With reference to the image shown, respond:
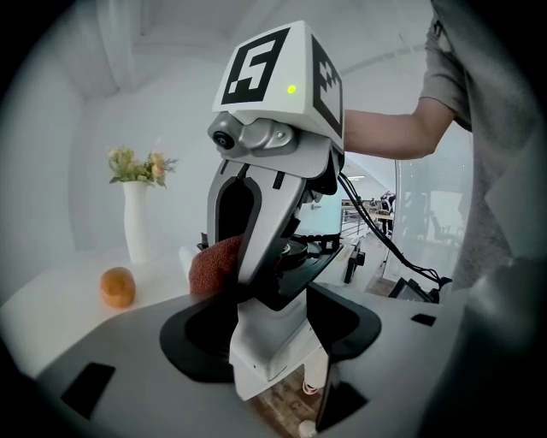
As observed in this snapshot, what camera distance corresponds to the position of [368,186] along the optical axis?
3241 mm

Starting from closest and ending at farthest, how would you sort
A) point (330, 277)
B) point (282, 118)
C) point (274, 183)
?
point (282, 118) → point (274, 183) → point (330, 277)

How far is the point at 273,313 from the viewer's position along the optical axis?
0.085m

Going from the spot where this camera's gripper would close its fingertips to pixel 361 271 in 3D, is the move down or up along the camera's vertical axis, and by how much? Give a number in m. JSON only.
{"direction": "down", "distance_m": 0.064}

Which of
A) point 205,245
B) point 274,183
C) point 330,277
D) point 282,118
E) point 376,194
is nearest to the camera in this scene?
point 282,118

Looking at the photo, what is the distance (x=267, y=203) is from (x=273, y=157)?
39 millimetres

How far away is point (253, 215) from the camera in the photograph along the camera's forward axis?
11.0cm

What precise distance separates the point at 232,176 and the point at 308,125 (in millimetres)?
84

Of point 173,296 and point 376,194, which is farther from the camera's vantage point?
point 376,194

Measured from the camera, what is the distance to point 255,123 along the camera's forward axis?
9.5 cm

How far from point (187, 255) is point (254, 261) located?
161 mm

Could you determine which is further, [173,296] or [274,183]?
[173,296]

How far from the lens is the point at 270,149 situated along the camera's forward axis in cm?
9.8

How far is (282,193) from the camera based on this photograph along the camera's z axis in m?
0.101

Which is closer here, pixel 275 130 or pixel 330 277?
pixel 275 130

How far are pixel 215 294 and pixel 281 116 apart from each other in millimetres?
122

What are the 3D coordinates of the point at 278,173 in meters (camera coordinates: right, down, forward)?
(0.003, -0.039, 0.103)

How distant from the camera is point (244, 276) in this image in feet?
0.360

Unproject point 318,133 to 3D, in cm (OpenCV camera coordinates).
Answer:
(3.4, -6.8, 8.6)

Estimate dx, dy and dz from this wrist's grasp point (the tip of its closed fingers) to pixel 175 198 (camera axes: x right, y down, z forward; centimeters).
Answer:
(-40.1, -14.1, 33.1)

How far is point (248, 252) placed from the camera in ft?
0.358

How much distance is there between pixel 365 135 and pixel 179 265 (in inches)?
18.58

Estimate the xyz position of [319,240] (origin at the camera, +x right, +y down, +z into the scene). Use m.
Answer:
(0.088, 0.039, 0.242)

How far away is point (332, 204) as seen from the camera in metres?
1.953

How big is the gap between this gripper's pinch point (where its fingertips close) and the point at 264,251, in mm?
32

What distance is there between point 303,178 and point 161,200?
1.702 ft

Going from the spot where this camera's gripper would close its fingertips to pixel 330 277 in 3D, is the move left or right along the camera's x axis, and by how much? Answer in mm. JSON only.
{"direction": "right", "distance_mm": 64}
